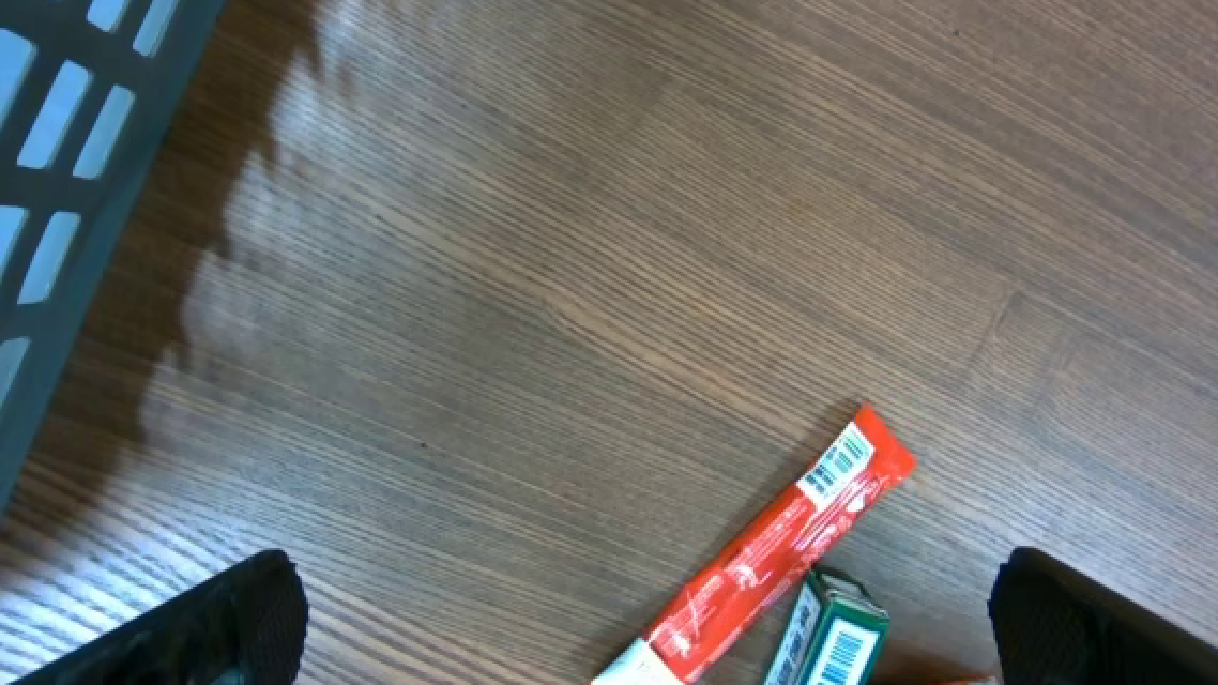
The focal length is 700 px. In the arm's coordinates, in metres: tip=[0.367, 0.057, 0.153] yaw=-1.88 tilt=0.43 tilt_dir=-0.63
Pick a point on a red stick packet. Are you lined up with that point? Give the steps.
Red stick packet: pixel (763, 564)
Going straight down, the gripper lands at: (585, 409)
Error right in the image ~ 0.067 m
Error up in the image ~ -0.059 m
Image right, in the arm's axes = (cos(yaw), sin(yaw)) = (cos(-1.88), sin(-1.88)) = (-0.304, -0.953)
Image up, in the arm's axes = (-sin(yaw), cos(yaw)) = (0.953, -0.304)
Move = error right * image right + error up * image up = 0.067 * (-0.304, -0.953) + (-0.059) * (0.953, -0.304) = (-0.077, -0.046) m
Target = tip + move = (0.367, 0.057) + (-0.077, -0.046) = (0.290, 0.011) m
Distance to move = sqrt((-0.077)**2 + (-0.046)**2) = 0.090 m
Lined up (within 0.02 m)? 0.090 >= 0.02, so no
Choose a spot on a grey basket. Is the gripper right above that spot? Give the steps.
Grey basket: pixel (86, 22)
Going straight down, the gripper lands at: (585, 409)
Error right in the image ~ -0.118 m
Error up in the image ~ 0.102 m
Image right, in the arm's axes = (cos(yaw), sin(yaw)) = (cos(-1.88), sin(-1.88)) = (-0.304, -0.953)
Image up, in the arm's axes = (-sin(yaw), cos(yaw)) = (0.953, -0.304)
Move = error right * image right + error up * image up = -0.118 * (-0.304, -0.953) + 0.102 * (0.953, -0.304) = (0.133, 0.081) m
Target = tip + move = (0.367, 0.057) + (0.133, 0.081) = (0.500, 0.138) m
Distance to move = sqrt(0.133**2 + 0.081**2) = 0.156 m
Lined up (within 0.02 m)? 0.156 >= 0.02, so no
